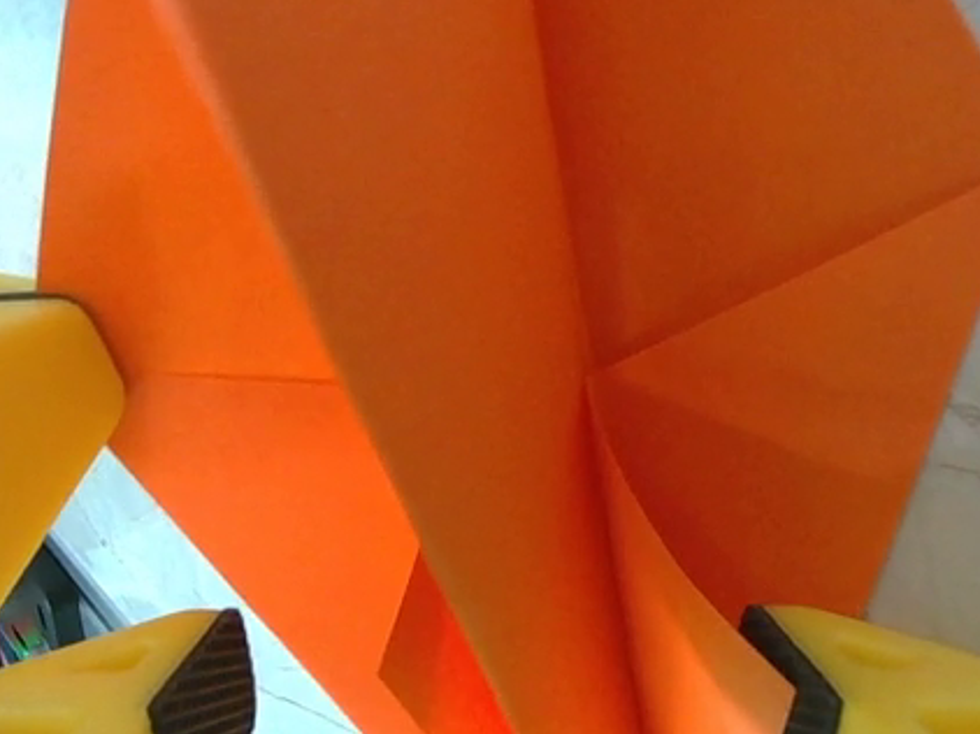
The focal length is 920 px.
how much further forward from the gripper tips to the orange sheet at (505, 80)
The orange sheet at (505, 80) is 0.018 m ahead.
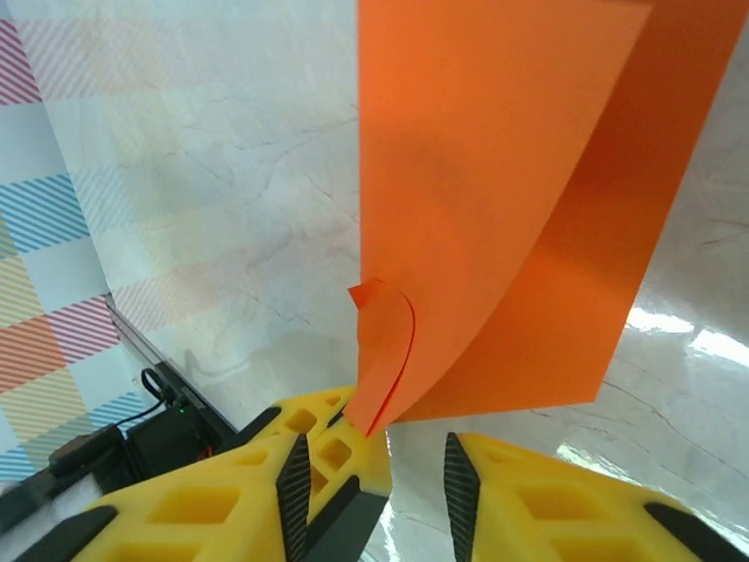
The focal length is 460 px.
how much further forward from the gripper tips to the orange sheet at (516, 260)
The orange sheet at (516, 260) is 0.050 m ahead.
